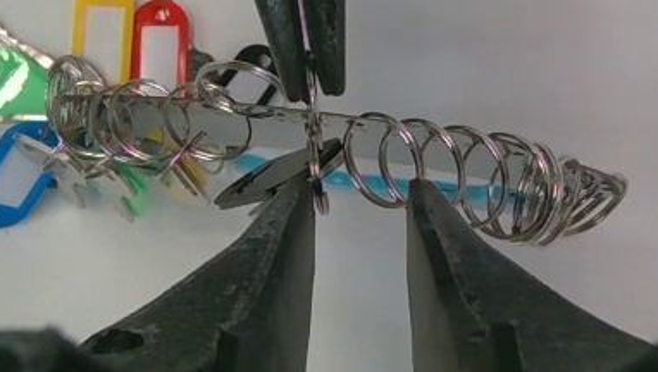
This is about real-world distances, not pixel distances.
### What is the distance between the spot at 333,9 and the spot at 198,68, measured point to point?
Just about 16.3 centimetres.

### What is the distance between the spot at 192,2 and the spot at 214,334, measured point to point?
Just about 24.8 centimetres.

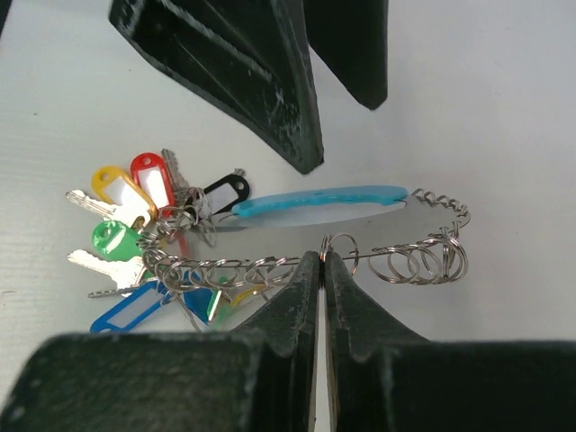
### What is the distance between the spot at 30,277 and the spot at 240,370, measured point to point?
Just about 24.6 centimetres.

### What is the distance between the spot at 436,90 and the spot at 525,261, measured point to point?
Just about 18.1 centimetres.

